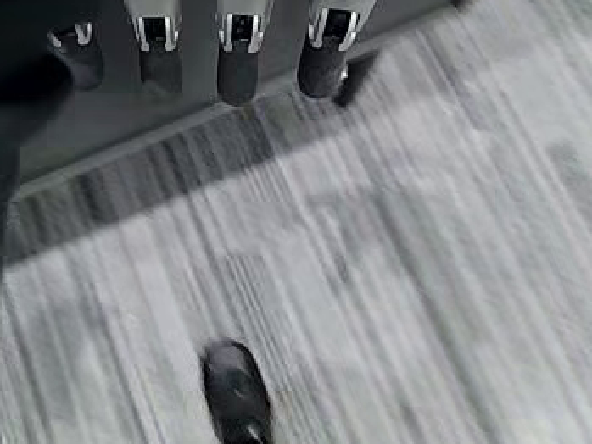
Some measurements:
The surface at x=316, y=212 sits 64.1 cm from the camera.
From the viewpoint of this photo, the surface at x=219, y=416 is 55.8 cm away.
In camera coordinates, the surface at x=379, y=143 has a depth of 65.9 cm.
The camera depth at the surface at x=404, y=109 is 66.7 cm.
From the look of it, the surface at x=350, y=260 is 63.4 cm from the camera.
Measured point to point, the surface at x=379, y=143 and the surface at x=404, y=109 are 5.2 cm apart.
